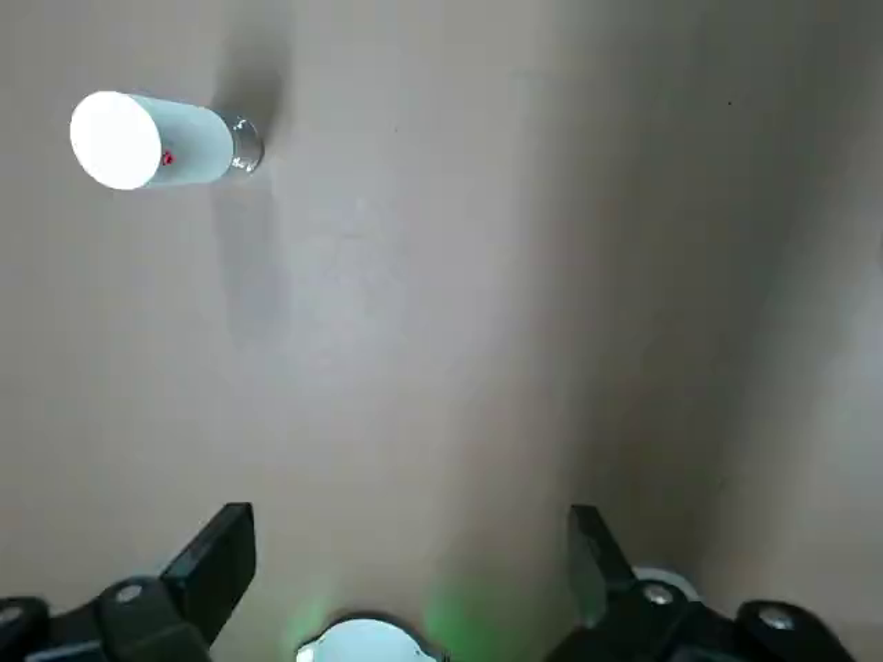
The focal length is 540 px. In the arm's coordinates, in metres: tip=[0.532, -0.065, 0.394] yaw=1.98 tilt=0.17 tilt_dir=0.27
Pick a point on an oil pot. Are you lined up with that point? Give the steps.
Oil pot: at (155, 138)
Spot straight below the gripper: (451, 273)
Gap right in the picture ≈ -0.181 m
Gap up in the picture ≈ 0.117 m
Picture right, in the arm's axes = (cos(yaw), sin(yaw)) = (cos(1.98), sin(1.98)) = (-0.398, 0.917)
Picture up, in the arm's axes = (-sin(yaw), cos(yaw)) = (-0.917, -0.398)
Move = gap right × picture right + gap up × picture up = -0.181 × (-0.398, 0.917) + 0.117 × (-0.917, -0.398) = (-0.035, -0.213) m
Goal = tip + move = (0.532, -0.065) + (-0.035, -0.213) = (0.497, -0.278) m
Distance to move = √((-0.035)² + (-0.213)²) = 0.216 m
Lined up (within 0.02 m)? 0.216 ≥ 0.02, so no
